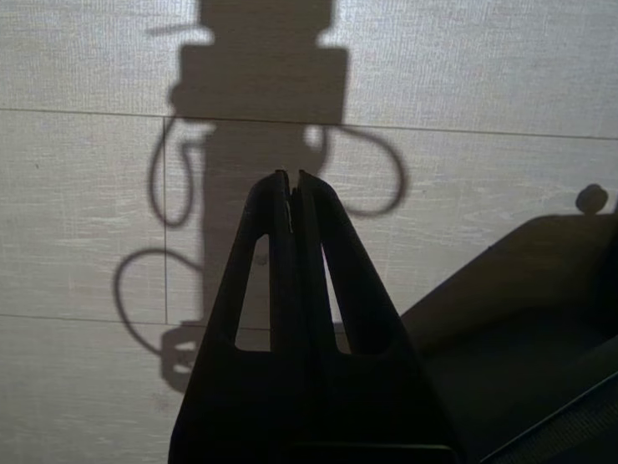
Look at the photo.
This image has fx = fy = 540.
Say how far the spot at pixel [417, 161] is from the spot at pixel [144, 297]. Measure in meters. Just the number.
0.269
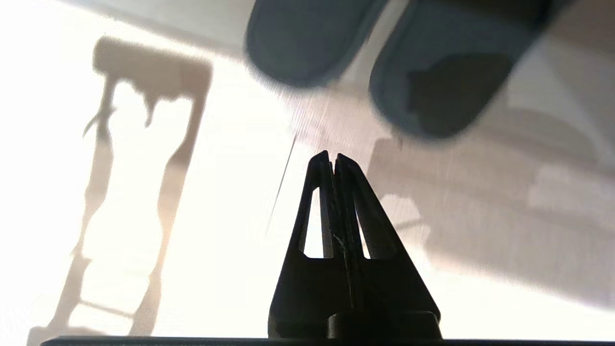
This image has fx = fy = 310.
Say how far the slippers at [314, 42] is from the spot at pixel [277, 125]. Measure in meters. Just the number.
0.115
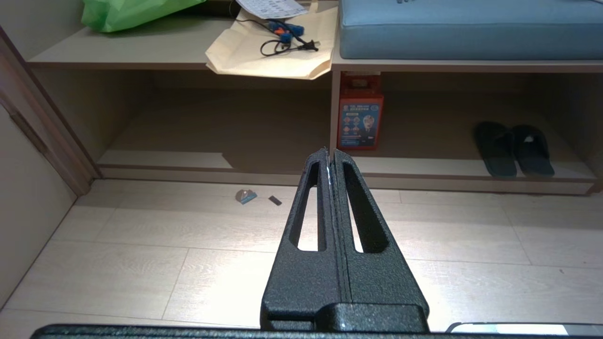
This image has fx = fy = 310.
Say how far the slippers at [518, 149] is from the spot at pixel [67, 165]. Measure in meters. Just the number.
1.452
